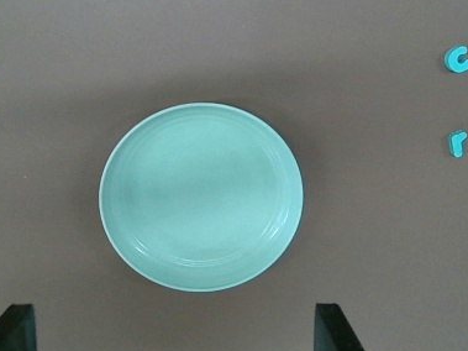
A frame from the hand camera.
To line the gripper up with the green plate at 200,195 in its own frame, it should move 0.4 cm to the right and 2.8 cm down.
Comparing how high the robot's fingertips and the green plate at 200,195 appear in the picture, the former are lower.
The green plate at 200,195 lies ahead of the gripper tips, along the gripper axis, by 31.7 cm.
